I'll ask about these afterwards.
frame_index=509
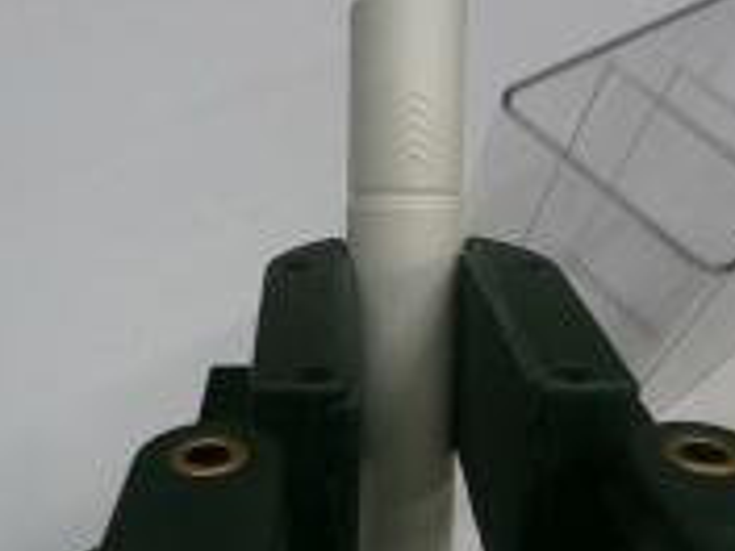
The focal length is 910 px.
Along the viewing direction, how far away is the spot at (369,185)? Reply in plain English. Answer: Depth: 10.0 centimeters.
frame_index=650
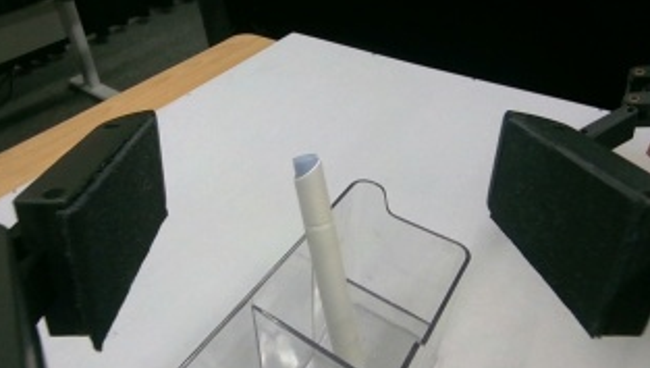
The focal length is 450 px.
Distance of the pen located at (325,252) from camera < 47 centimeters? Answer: yes
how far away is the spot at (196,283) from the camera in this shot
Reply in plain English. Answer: Its depth is about 30.2 centimeters.
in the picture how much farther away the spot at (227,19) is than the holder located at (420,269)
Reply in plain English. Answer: Depth difference is 129.1 centimeters.
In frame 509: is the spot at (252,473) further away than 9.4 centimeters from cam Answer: no
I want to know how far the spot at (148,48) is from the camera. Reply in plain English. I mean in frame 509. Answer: Maybe 35.9 centimeters.
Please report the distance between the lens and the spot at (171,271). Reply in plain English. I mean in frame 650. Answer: Estimated at 30.9 centimeters.
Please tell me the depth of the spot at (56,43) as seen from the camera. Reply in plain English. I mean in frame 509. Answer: About 35.0 centimeters from the camera.
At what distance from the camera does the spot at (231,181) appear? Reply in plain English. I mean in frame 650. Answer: Approximately 38.1 centimeters.
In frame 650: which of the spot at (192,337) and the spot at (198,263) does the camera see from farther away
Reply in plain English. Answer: The spot at (198,263) is further.
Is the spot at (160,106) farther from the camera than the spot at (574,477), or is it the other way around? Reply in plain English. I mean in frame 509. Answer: It's the spot at (160,106).
